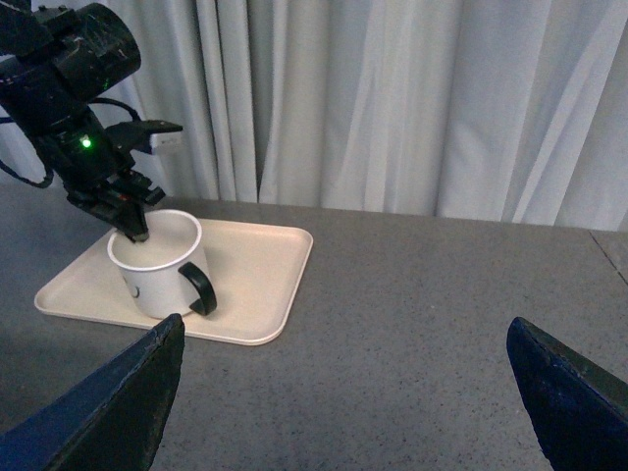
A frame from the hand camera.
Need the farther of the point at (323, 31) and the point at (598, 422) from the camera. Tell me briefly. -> The point at (323, 31).
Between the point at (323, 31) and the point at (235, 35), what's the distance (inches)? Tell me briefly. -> That's roughly 4.7 inches.
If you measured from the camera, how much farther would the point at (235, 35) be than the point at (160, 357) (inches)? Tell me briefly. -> 17.6 inches, approximately.
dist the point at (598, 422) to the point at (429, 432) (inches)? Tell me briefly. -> Around 11.4 inches, point to point.
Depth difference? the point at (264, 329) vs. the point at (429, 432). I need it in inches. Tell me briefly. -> It's 4.0 inches deeper.
